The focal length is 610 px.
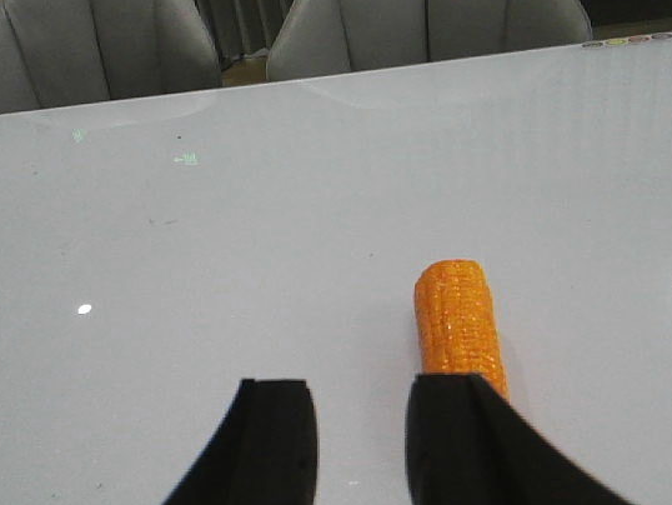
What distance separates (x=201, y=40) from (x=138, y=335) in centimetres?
74.9

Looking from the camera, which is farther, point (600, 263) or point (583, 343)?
point (600, 263)

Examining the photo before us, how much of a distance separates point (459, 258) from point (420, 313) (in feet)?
0.365

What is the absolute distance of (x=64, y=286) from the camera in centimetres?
48.0

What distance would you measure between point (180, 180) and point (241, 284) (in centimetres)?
21.6

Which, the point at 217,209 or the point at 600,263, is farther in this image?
the point at 217,209

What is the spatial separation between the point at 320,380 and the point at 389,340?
50 millimetres

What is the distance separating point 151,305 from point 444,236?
0.219 m

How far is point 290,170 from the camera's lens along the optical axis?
60.2cm

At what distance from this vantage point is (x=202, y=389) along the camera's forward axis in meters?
0.361

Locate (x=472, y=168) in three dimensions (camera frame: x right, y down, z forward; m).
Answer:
(0.122, -0.075, 0.548)

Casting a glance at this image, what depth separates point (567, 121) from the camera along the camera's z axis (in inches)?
23.69

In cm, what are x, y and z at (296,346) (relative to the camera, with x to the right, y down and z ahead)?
(-2.4, 5.8, 38.0)

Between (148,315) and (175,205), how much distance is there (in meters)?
0.168

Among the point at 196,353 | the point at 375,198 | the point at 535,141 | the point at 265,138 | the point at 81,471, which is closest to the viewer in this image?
the point at 81,471

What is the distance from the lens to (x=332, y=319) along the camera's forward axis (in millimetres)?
397

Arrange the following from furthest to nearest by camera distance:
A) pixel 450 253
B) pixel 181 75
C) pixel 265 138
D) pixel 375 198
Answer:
1. pixel 181 75
2. pixel 265 138
3. pixel 375 198
4. pixel 450 253

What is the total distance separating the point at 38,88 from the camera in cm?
115.9

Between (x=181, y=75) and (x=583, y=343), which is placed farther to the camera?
(x=181, y=75)

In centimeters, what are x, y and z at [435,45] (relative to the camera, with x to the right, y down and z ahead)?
(15.7, -32.6, 97.3)

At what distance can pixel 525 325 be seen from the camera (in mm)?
365

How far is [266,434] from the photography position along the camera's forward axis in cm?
9.2

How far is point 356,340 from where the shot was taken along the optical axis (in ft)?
1.235
